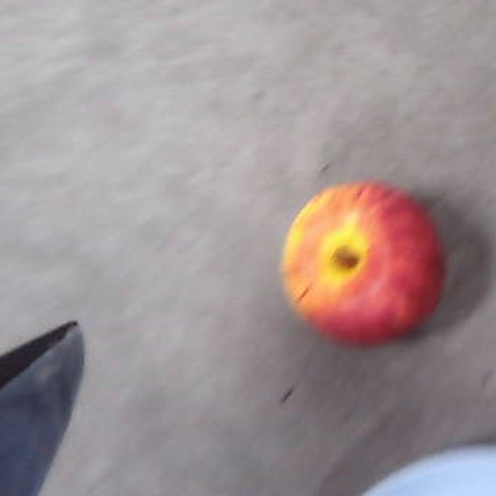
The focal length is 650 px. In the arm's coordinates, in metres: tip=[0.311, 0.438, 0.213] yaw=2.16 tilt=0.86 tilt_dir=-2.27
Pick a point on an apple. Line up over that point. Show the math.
Apple: at (364, 260)
Going straight down, the gripper lands at: (441, 445)
Offset right in the picture: about -0.021 m
Offset up in the picture: about 0.072 m
Picture right, in the arm's axes = (cos(yaw), sin(yaw)) = (cos(2.16), sin(2.16)) = (-0.556, 0.831)
Picture up, in the arm's axes = (-sin(yaw), cos(yaw)) = (-0.831, -0.556)
Move = offset right * picture right + offset up * picture up = -0.021 * (-0.556, 0.831) + 0.072 * (-0.831, -0.556) = (-0.048, -0.057) m
New position = tip + move = (0.311, 0.438) + (-0.048, -0.057) = (0.263, 0.381) m
Distance to move = sqrt((-0.048)^2 + (-0.057)^2) = 0.075 m
Lined up already (within 0.02 m)? 0.075 >= 0.02, so no
